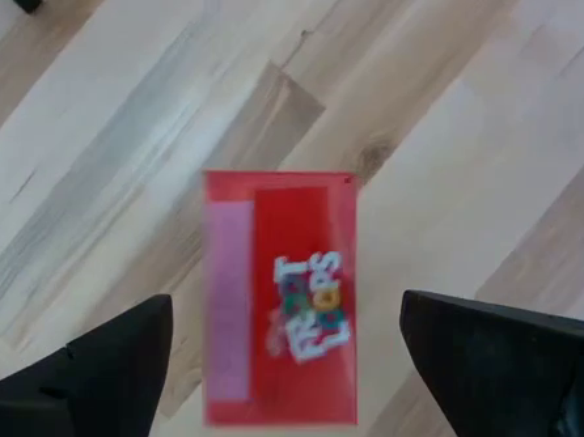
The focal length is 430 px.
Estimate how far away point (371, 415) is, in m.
0.248
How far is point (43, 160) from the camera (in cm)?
23.1
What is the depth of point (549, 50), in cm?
23.9
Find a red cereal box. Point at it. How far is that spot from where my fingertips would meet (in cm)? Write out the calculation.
Where the fingertips would meet: at (286, 313), depth ≈ 11.0 cm
Red cereal box: at (279, 361), depth ≈ 11.6 cm
Forward = object depth − fingertip depth = 11.6 − 11.0 = 0.6 cm
Right of the fingertips ≈ -0.1 cm
Down from the fingertips ≈ 1.4 cm
Total distance = √(forward² + right² + down²) = √(0.6² + (-0.1)² + 1.4²) = 1.5 cm
